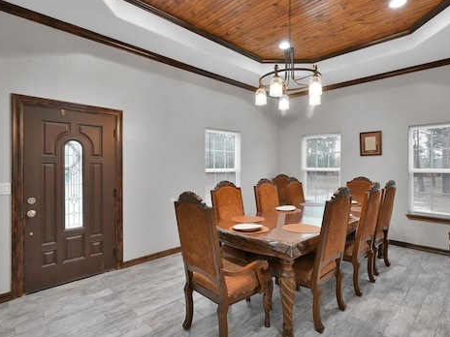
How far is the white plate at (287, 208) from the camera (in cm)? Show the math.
Opposite edges: (275, 208), (296, 208)
Physical size ≈ 27.3 cm
Size in pixels = 296 - 275 = 21 px
Focal length ≈ 270 px
Depth = focal length · physical size / size in pixels = 270 · 27.3 / 21 = 351.0 cm
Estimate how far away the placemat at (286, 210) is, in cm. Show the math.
Opposite edges: (274, 209), (300, 209)
Physical size ≈ 31.8 cm
Size in pixels = 300 - 274 = 26 px
Depth = focal length · physical size / size in pixels = 270 · 31.8 / 26 = 330.2 cm
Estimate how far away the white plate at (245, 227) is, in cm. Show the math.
Opposite edges: (232, 227), (262, 227)
Physical size ≈ 26.1 cm
Size in pixels = 262 - 232 = 30 px
Depth = focal length · physical size / size in pixels = 270 · 26.1 / 30 = 234.9 cm
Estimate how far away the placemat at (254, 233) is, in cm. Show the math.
Opposite edges: (230, 229), (269, 228)
Physical size ≈ 33.5 cm
Size in pixels = √((269 - 230)² + (229 - 228)²) = 39 px
Depth = focal length · physical size / size in pixels = 270 · 33.5 / 39 = 231.9 cm
